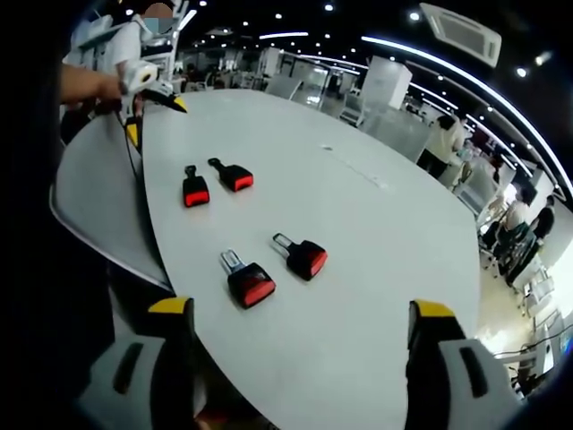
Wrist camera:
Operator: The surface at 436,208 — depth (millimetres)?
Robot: 581 mm.
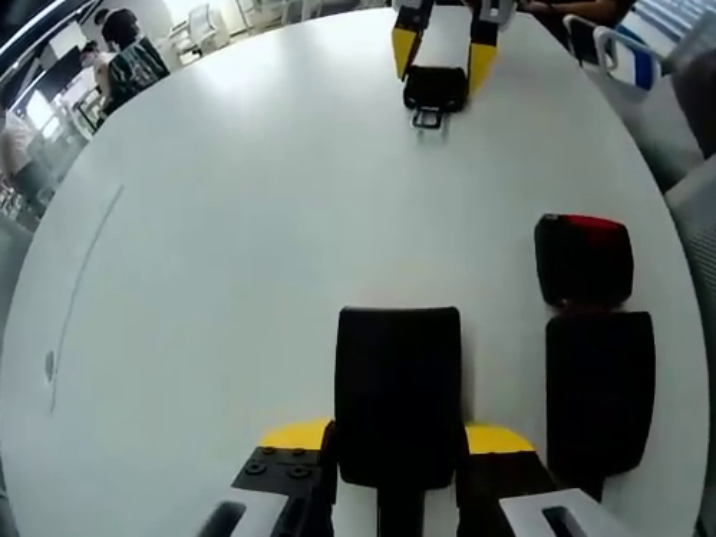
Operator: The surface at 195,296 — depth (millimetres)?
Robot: 186 mm.
